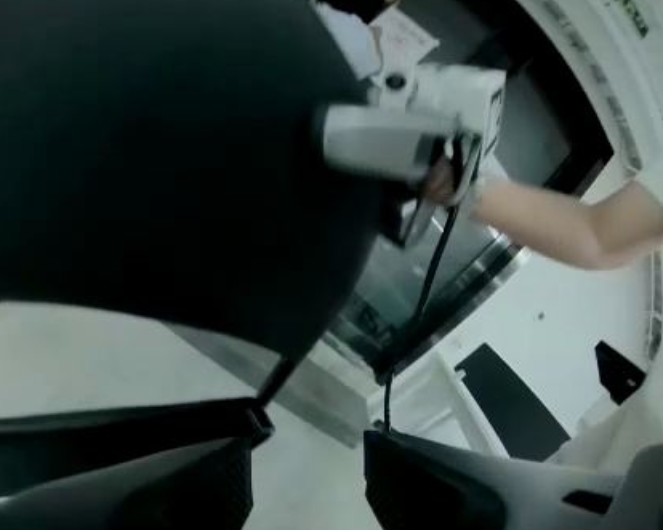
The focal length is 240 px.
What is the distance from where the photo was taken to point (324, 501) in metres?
0.80

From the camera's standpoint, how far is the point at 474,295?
4.526 feet

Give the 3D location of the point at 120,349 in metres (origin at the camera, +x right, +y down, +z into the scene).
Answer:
(-0.870, 0.313, 0.745)

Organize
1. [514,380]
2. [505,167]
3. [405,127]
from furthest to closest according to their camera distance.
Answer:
1. [505,167]
2. [514,380]
3. [405,127]

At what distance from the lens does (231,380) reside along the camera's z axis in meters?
1.06

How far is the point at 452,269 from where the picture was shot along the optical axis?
57.26 inches

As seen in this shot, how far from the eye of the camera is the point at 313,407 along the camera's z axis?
114.5 centimetres

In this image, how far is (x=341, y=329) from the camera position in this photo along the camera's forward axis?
1.52 meters

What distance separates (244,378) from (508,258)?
167.1 cm

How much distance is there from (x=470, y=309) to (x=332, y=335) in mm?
878

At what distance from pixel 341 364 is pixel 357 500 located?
2.662 feet

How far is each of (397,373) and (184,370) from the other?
1289mm

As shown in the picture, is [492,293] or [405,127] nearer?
[405,127]

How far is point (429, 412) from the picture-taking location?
146.8 centimetres

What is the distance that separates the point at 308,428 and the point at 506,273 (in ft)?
4.87

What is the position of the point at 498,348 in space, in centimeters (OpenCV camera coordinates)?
(115.8, 51.5, 143.8)

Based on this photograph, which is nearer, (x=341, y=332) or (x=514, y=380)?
(x=514, y=380)

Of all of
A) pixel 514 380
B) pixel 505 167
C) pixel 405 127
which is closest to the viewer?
pixel 405 127

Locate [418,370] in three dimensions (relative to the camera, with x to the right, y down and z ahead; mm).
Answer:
(584, 667, 1447)

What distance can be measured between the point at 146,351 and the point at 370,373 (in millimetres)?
1340

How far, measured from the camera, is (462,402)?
3.411ft

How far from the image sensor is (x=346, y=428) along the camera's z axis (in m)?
1.19
